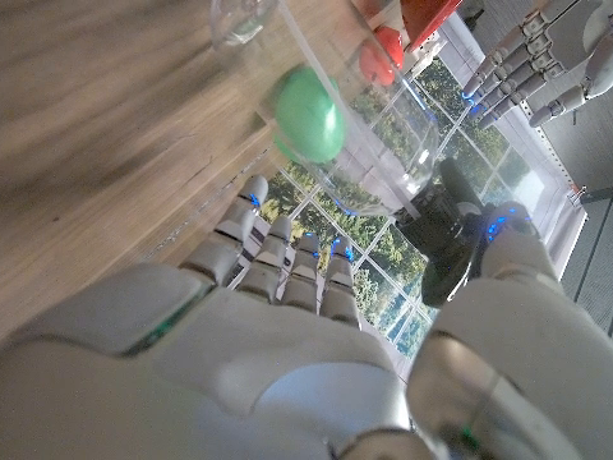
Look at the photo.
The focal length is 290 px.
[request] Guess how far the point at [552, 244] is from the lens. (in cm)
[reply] 88.6 cm.
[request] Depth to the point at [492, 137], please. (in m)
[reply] 0.902 m.
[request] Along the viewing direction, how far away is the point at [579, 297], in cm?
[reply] 140.2 cm.
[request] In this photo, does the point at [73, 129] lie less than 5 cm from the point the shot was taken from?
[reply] No.
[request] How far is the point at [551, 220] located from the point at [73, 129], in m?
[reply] 1.237 m.
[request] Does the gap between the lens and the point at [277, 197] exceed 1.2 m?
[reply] No.
